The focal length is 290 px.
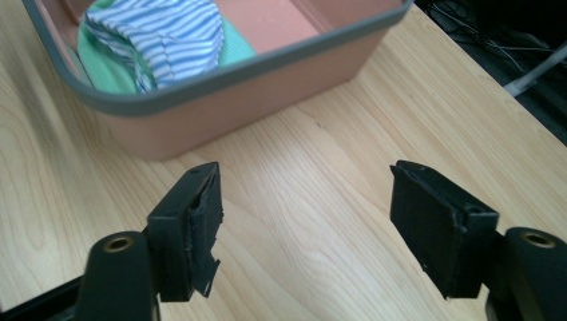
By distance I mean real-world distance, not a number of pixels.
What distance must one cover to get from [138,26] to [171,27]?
0.027 meters

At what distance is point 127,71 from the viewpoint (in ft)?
0.808

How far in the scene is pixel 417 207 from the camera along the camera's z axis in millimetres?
82

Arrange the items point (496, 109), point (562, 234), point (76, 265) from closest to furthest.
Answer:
1. point (76, 265)
2. point (562, 234)
3. point (496, 109)

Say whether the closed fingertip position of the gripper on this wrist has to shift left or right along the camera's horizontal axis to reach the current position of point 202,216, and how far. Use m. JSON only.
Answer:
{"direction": "left", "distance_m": 0.029}

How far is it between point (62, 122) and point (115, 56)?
69 millimetres

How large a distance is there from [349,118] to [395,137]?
4.9 cm

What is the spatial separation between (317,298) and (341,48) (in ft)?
0.624

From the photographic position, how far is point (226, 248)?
21.0 cm

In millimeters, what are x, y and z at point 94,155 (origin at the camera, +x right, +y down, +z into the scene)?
(-145, -3, 222)

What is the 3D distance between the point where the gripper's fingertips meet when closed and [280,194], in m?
0.128

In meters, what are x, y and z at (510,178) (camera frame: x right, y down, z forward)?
(0.231, 0.019, 0.294)

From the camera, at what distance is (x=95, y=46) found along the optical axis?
0.822 feet

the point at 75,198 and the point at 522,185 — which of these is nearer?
the point at 75,198

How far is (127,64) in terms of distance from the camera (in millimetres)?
246

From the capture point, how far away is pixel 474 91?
0.345 meters

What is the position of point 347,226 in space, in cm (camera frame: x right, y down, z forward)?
(5.2, 5.4, 23.6)

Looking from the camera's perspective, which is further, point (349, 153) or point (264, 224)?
point (349, 153)

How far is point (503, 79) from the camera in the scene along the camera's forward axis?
4.808 ft

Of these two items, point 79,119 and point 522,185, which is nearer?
point 79,119

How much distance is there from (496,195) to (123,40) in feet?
1.205

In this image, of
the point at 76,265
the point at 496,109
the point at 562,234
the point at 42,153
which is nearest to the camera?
the point at 76,265

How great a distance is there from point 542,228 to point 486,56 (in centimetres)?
162.4

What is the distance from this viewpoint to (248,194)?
0.232 meters

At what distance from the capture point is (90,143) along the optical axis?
0.226 meters

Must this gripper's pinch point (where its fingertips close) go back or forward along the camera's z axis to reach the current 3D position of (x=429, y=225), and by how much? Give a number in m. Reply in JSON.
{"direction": "back", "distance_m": 0.036}

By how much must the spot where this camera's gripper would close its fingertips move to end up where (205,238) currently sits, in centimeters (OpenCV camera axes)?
(-3.0, 1.4, -3.5)
